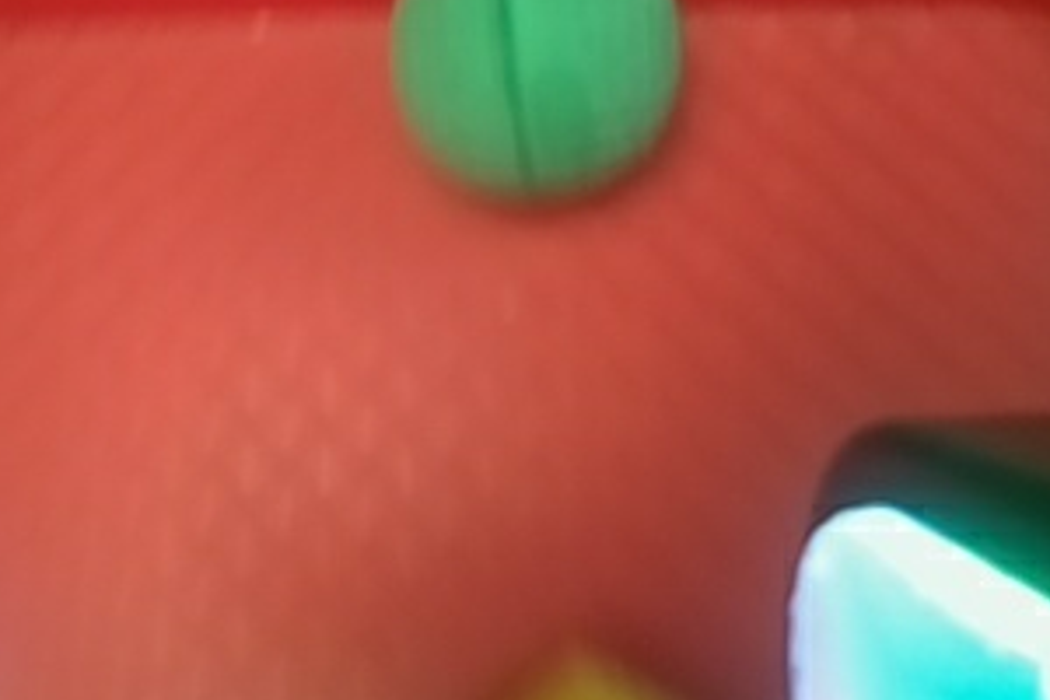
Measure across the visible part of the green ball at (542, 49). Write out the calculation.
True span ≈ 4.1 cm
Endpoints: (393, 49), (680, 49)
Span in pixels = 680 - 393 = 287 px
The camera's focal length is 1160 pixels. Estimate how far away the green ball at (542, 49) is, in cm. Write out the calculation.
Distance from the camera = focal length × true span / span in pixels = 1160 × 4.1 / 287 = 16.6 cm
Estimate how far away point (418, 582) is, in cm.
17.2
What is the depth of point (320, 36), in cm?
19.8
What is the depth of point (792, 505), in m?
0.169
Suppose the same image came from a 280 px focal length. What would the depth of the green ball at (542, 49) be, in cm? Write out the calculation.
Distance from the camera = focal length × true span / span in pixels = 280 × 4.1 / 287 = 4.0 cm
